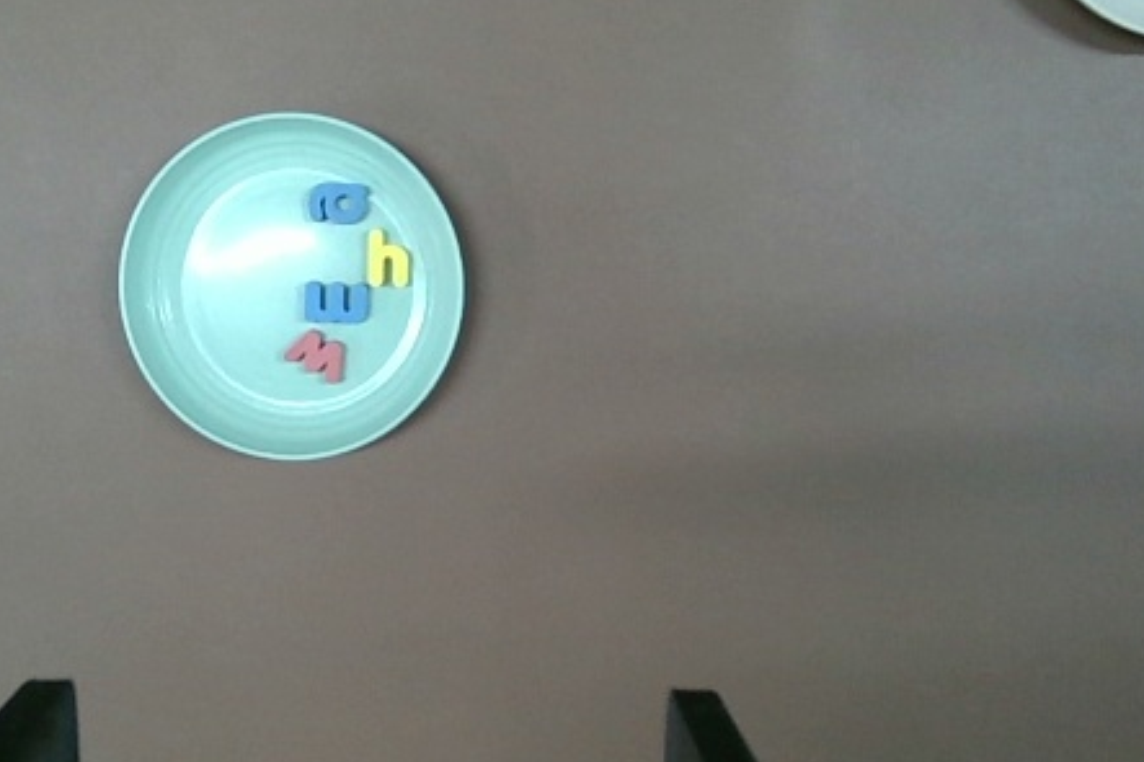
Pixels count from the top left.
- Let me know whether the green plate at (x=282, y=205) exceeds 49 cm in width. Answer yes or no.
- No.
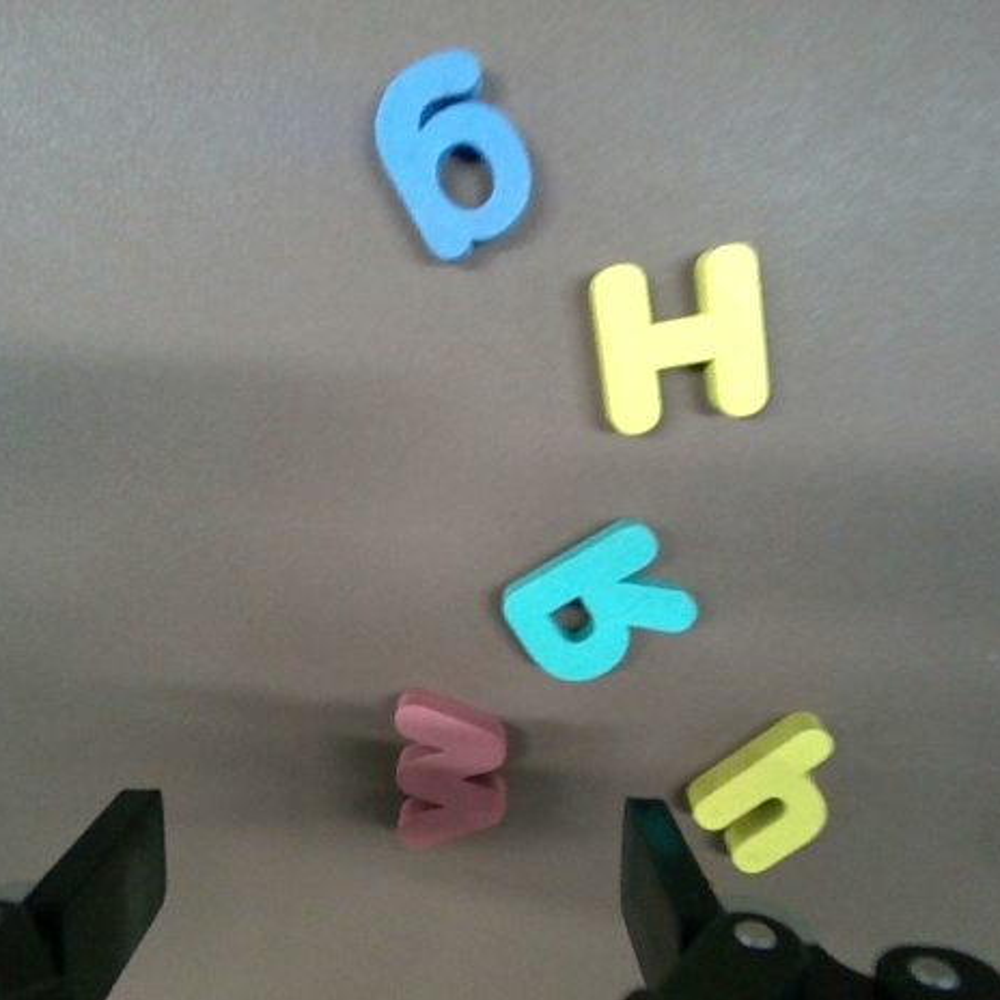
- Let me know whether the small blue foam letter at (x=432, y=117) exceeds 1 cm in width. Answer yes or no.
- Yes.
